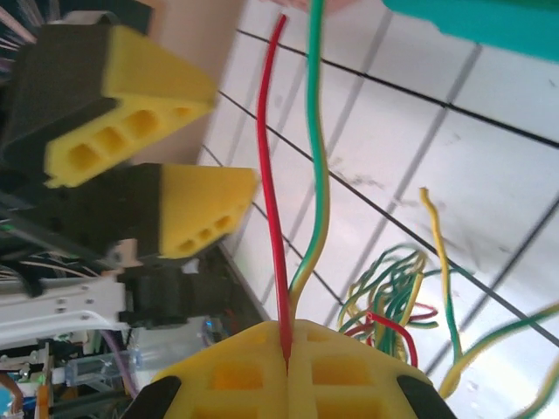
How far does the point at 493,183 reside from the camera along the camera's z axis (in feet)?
0.774

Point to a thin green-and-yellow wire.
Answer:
(316, 148)

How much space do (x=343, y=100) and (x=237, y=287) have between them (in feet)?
0.942

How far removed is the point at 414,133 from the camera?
0.942 feet

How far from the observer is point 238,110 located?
53.5 cm

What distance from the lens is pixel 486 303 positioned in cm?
23.5

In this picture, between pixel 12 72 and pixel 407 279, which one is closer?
pixel 12 72

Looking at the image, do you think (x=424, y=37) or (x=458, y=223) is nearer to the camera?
(x=458, y=223)

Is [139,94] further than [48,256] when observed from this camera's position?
No

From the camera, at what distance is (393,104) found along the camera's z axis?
306 millimetres

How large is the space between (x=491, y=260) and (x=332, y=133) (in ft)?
0.648

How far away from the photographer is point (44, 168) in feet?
0.361

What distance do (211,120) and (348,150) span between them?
13.30 inches

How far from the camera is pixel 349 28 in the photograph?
0.353 meters

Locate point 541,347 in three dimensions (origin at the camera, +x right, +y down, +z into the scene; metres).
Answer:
(0.160, 0.082, 0.209)

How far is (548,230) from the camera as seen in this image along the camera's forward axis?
0.209m

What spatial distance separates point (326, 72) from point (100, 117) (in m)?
0.318

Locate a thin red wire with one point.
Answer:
(269, 175)

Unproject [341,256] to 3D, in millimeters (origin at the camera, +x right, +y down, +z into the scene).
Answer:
(62, 43, 345)
